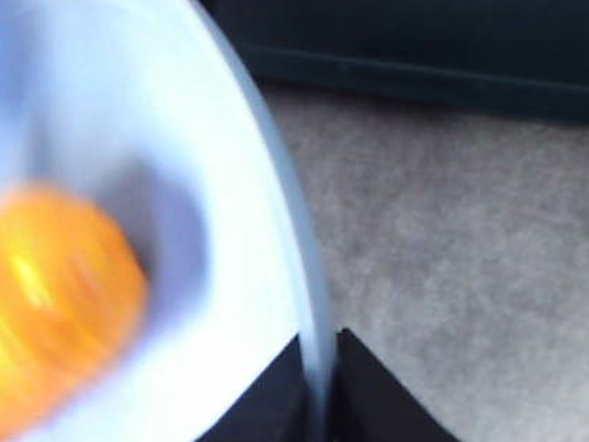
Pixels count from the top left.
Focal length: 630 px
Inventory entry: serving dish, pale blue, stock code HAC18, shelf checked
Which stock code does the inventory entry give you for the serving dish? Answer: The stock code for the serving dish is HAC18.
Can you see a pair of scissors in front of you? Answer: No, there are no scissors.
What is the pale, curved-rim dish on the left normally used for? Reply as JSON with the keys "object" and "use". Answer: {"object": "dish", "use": "holding or serving food"}
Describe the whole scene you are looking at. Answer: A pale bluish-white dish fills the left side of the view, with a blurry, shiny orange object in it. Beside it is a mottled grey surface, with a dark band running along the top. A dark pointed shape, probably part of my gripper, pokes in at the bottom.
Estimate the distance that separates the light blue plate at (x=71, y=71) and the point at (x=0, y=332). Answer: Looks like 6.4 centimeters.
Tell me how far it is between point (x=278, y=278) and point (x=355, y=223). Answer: About 9.5 centimeters apart.
